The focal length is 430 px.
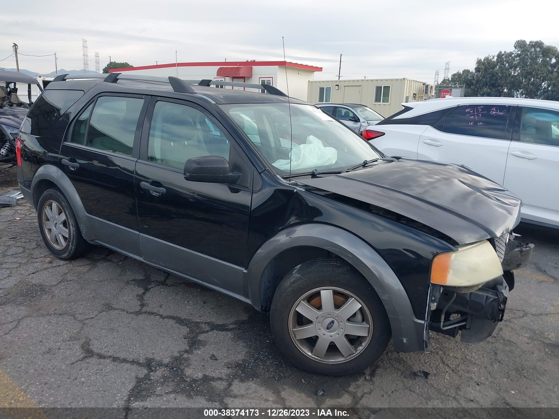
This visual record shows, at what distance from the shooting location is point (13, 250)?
15.5 ft

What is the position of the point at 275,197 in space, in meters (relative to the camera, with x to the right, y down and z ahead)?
(-0.03, -0.07, 2.77)

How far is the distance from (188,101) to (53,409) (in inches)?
85.4

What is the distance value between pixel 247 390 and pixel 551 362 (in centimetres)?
204

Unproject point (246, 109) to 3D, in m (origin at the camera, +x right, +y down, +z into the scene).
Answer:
(-0.25, -0.76, 3.32)

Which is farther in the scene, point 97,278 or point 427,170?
point 97,278

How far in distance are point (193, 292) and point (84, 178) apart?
139cm

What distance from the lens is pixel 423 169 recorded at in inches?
130

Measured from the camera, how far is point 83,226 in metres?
3.98

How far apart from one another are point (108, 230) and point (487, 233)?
2.97 metres

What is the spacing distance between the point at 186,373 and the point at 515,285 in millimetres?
3179

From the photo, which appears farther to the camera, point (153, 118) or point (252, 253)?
point (153, 118)

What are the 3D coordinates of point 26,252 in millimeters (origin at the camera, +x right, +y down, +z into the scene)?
(-2706, 459, 4648)

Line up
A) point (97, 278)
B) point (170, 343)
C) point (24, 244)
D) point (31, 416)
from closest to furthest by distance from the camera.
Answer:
point (31, 416) → point (170, 343) → point (97, 278) → point (24, 244)

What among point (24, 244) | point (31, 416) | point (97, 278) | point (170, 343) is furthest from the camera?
point (24, 244)

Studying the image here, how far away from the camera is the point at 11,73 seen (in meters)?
9.74

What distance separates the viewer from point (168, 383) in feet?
8.57

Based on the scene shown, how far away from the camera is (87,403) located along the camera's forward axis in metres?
2.43

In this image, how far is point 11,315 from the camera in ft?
11.1

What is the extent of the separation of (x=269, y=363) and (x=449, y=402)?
111cm

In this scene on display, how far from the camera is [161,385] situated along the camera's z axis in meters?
2.59

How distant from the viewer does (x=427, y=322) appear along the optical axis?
2396 millimetres

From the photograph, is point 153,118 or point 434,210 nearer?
point 434,210
